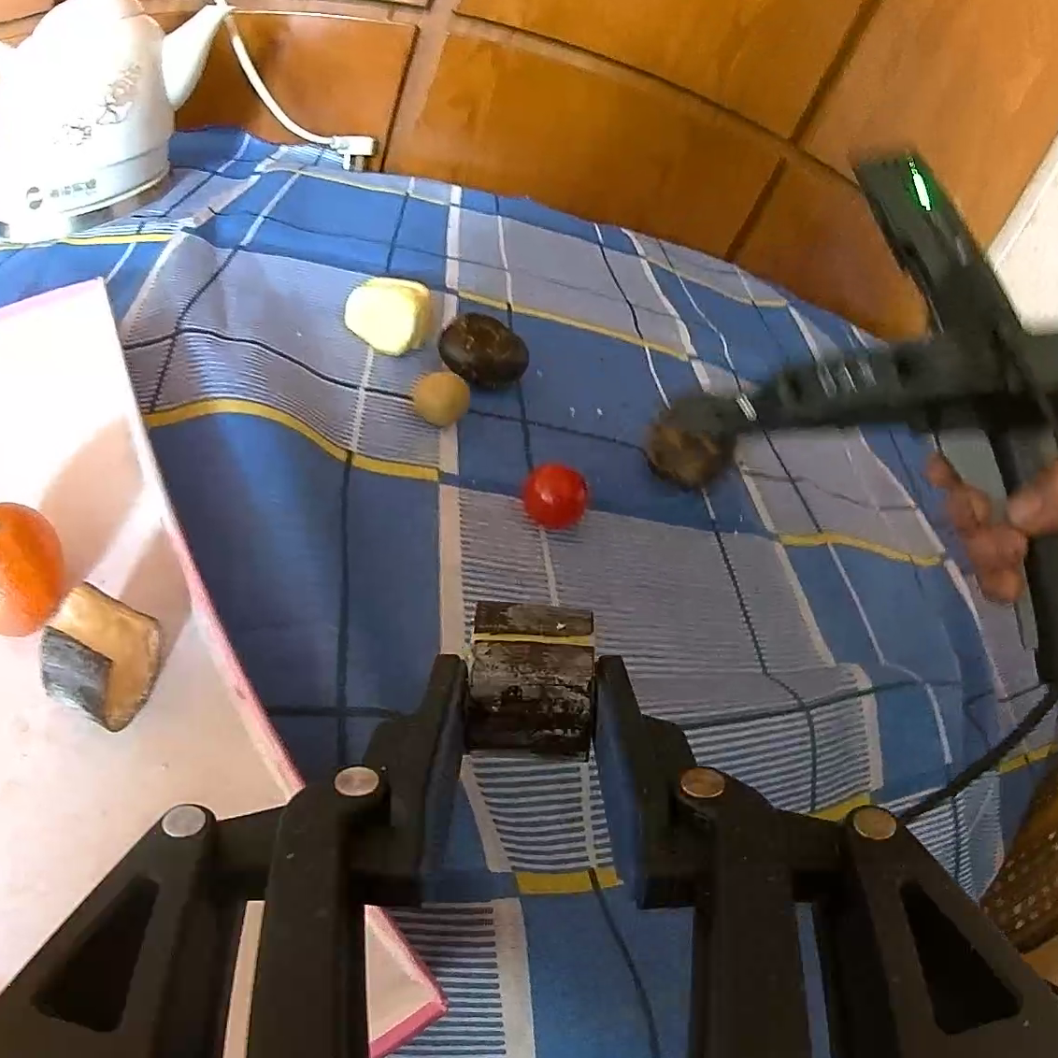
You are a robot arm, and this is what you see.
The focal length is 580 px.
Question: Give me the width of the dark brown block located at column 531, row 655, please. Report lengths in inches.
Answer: 1.0 inches.

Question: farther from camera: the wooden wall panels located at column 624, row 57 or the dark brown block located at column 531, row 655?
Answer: The wooden wall panels.

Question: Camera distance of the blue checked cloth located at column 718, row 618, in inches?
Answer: 9.1 inches.

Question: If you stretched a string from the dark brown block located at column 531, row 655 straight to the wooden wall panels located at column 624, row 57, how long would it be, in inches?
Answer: 21.3 inches.

